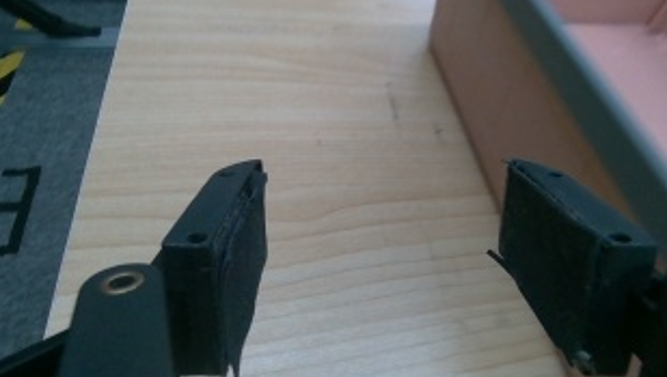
Less than 500 mm from the camera: is that where the surface at (273, 220) is?
1) No
2) Yes
=> 2)
Less than 130 mm from the camera: is that where the surface at (290, 177) is?
1) No
2) Yes
=> 1)
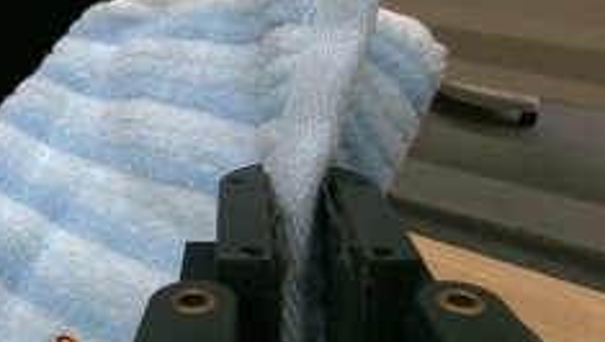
Less than 100 mm from the camera: is that where the surface at (178, 322) is?
1) Yes
2) No
=> 1)
Less than 1100 mm from the camera: is that where the surface at (444, 119) is?
1) Yes
2) No
=> 2)
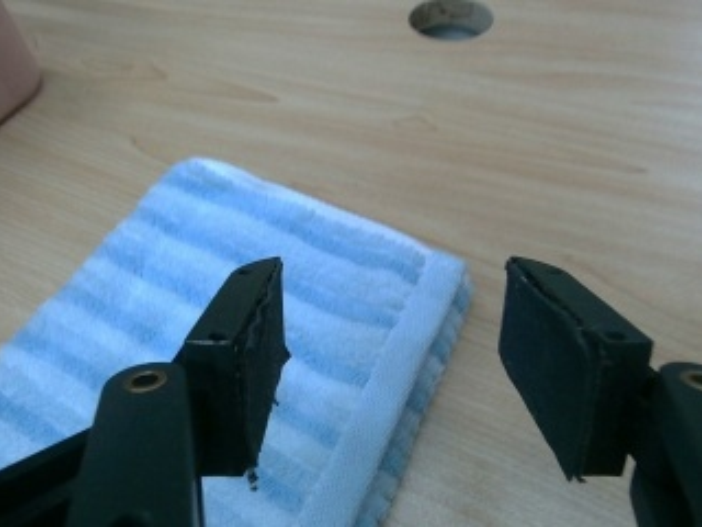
Less than 100 mm from the camera: is that where the surface at (106, 266) is?
1) Yes
2) No
=> 2)
Less than 80 mm from the camera: is that where the surface at (5, 315) is?
1) No
2) Yes
=> 1)
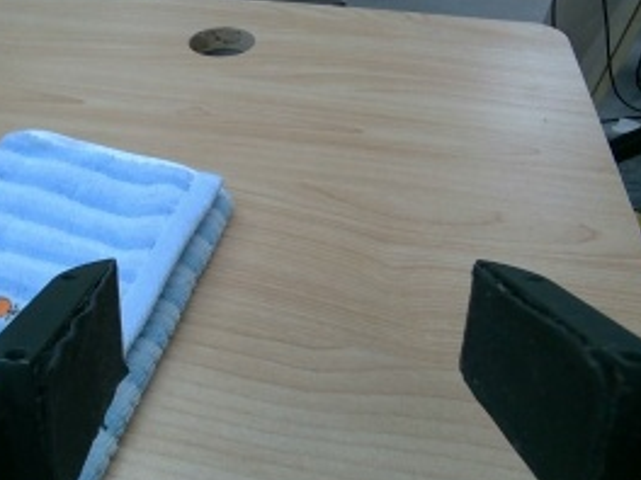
Less than 92 mm from the camera: is that where the surface at (132, 330) is?
1) Yes
2) No
=> 2)
Less than 500 mm from the camera: is that where the surface at (477, 248) is?
1) No
2) Yes
=> 2)
